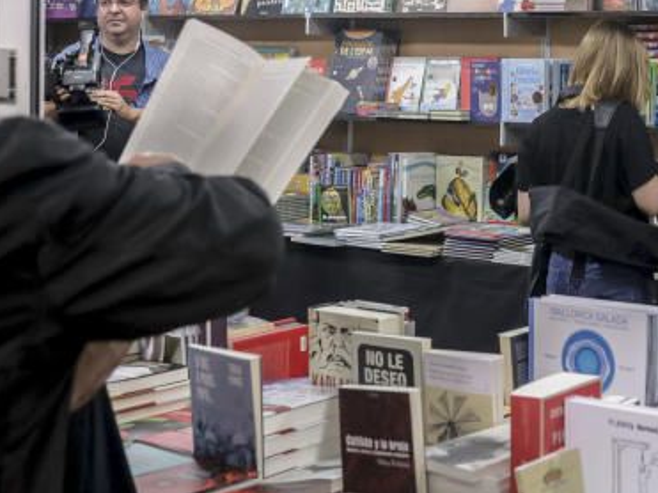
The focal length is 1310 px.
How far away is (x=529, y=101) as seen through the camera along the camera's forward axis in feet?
19.6

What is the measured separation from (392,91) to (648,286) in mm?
2508

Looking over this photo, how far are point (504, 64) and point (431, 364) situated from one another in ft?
11.8

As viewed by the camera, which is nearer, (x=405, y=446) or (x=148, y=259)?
(x=148, y=259)

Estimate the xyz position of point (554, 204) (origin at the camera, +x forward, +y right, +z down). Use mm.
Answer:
(4113, 714, -131)

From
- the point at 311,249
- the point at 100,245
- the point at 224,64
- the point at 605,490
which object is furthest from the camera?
the point at 311,249

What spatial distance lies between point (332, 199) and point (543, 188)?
2.50 meters

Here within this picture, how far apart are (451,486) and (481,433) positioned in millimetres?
221

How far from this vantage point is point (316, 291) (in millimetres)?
5897

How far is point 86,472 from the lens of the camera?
1847 millimetres

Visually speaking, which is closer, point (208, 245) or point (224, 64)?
point (208, 245)

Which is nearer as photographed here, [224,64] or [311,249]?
[224,64]

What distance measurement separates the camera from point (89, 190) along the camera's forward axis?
48.8 inches

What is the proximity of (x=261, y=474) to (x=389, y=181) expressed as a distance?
159 inches

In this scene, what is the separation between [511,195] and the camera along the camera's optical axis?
4.57 m

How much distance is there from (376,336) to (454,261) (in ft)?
9.29

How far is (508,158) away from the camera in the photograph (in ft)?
20.2

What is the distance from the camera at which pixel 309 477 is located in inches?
100

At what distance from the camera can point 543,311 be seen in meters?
2.71

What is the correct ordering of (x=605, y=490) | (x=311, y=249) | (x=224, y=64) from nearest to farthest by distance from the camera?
(x=224, y=64) < (x=605, y=490) < (x=311, y=249)

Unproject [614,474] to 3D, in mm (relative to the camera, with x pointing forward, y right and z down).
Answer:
(2152, 473, 378)

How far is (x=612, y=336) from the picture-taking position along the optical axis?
8.62 ft

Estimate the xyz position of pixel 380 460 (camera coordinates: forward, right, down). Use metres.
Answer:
(2.31, 0.09, 0.37)
